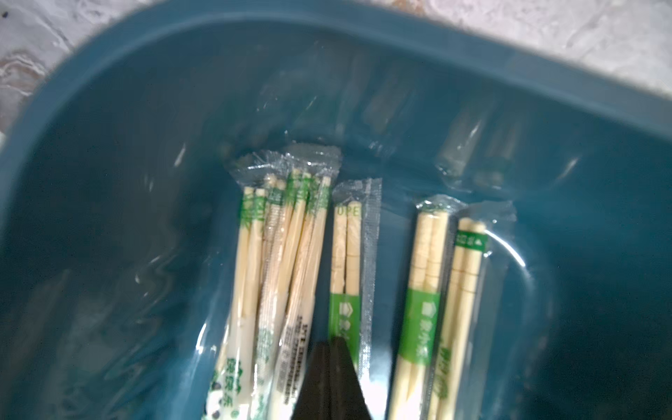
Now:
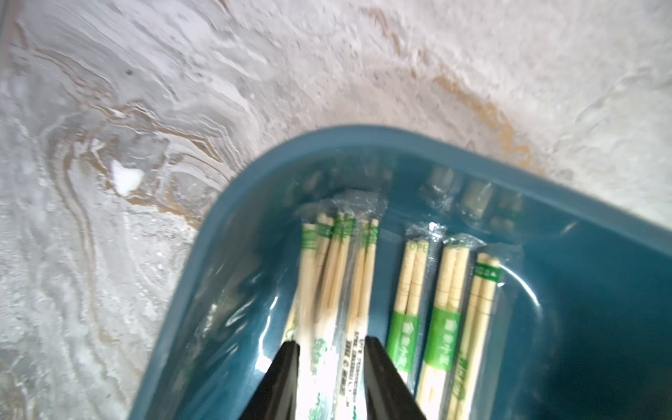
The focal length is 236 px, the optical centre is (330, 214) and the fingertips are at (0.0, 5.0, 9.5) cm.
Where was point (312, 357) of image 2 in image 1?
[254, 352]
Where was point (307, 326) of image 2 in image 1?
[249, 315]
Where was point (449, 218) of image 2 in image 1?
[422, 178]
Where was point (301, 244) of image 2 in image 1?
[242, 215]
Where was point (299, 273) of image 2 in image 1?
[239, 253]
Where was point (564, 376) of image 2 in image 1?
[559, 355]
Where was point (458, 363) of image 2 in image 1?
[439, 354]
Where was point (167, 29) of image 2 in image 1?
out of view
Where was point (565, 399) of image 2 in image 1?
[560, 382]
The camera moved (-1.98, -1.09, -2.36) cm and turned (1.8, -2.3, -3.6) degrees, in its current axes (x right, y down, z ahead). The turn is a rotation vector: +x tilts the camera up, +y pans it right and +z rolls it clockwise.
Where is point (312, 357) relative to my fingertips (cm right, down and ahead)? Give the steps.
Same point in image 1: (254, 352)
Lens distortion: small
Corrected for the turn = (254, 352) rotated by (-1.8, 2.3, 3.6) degrees = (254, 355)
Disparity in x = 254 - 312 = -58 px
Pixels from centre = 254 - 330 = -76 px
Depth = (focal length * move right - pixels from centre * move ahead) / disparity = (236 * (-1.98) - (-76) * (-2.36)) / (-58) = (-467.28 - 179.36) / (-58) = -646.64 / (-58) = 11.1 cm
Right of the camera ≈ -0.8 cm
Down from the camera ≈ 6.3 cm
Offset = (right, down, depth) - fingertips = (-0.8, 6.3, 11.1) - (0.0, 5.0, 9.5) = (-0.8, 1.3, 1.6) cm
Between the fingers? no
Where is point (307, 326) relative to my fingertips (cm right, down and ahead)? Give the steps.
Same point in image 1: (249, 315)
Lens distortion: small
Corrected for the turn = (249, 315) rotated by (-1.8, 2.3, 3.6) degrees = (252, 317)
Disparity in x = 252 - 307 = -55 px
Pixels from centre = 252 - 330 = -78 px
Depth = (focal length * move right - pixels from centre * move ahead) / disparity = (236 * (-1.98) - (-78) * (-2.36)) / (-55) = (-467.28 - 184.08) / (-55) = -651.36 / (-55) = 11.8 cm
Right of the camera ≈ -1.2 cm
Down from the camera ≈ 5.2 cm
Offset = (right, down, depth) - fingertips = (-1.2, 5.2, 11.8) - (0.0, 5.0, 9.5) = (-1.2, 0.2, 2.3) cm
Between the fingers? no
